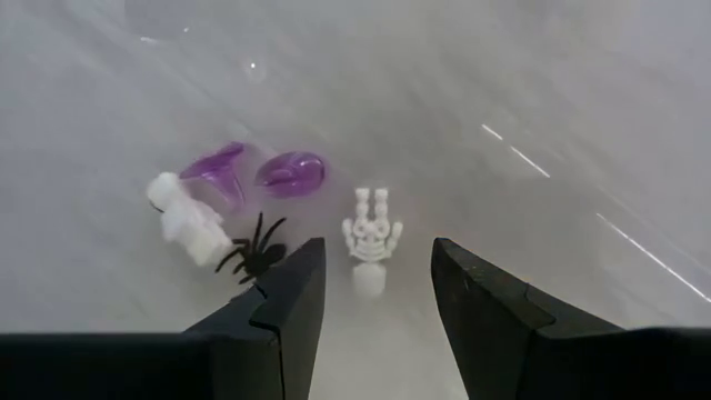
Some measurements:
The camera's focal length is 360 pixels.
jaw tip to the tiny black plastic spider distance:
4.7 cm
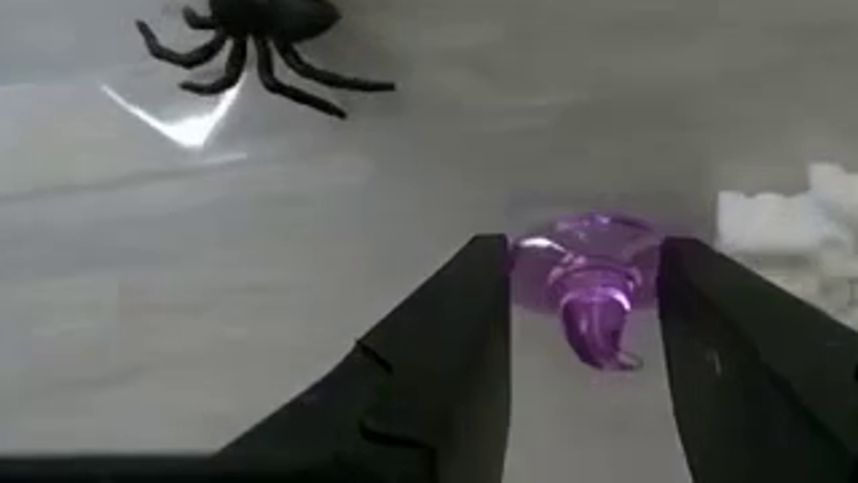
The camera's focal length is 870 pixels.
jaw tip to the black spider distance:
5.2 cm
